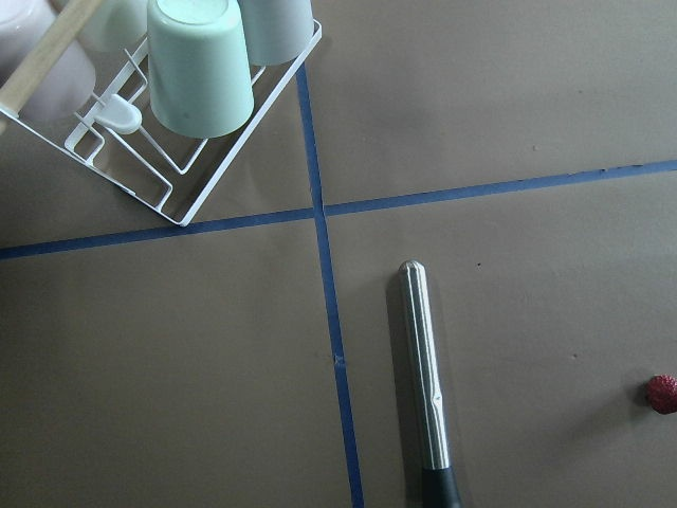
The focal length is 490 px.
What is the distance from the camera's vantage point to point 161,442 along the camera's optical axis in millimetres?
419

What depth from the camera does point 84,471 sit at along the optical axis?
41.6cm

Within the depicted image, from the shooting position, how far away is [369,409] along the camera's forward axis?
0.423 m

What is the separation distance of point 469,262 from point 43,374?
15.14 inches

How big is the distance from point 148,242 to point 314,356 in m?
0.179

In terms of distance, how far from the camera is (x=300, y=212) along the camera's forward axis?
17.50 inches

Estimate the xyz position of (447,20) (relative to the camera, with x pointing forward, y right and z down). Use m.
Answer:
(0.468, 0.104, -0.225)

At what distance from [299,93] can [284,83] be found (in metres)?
0.017

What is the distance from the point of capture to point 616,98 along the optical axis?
1.506ft

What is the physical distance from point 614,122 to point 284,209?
0.316 meters

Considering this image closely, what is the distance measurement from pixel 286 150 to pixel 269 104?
0.047m

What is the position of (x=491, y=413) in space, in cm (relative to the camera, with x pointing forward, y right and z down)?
(42.4, 13.1, 13.5)

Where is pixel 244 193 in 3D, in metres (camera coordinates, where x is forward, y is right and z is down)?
(0.446, -0.085, -0.058)

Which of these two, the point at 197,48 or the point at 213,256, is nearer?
the point at 197,48

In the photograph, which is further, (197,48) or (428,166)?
(428,166)

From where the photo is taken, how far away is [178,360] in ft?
1.403

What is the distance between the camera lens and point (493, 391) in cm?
42.6

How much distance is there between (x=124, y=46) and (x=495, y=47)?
1.072ft

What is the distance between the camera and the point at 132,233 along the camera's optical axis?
44.1 cm

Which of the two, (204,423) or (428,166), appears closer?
(204,423)

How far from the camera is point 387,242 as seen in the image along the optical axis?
0.441m
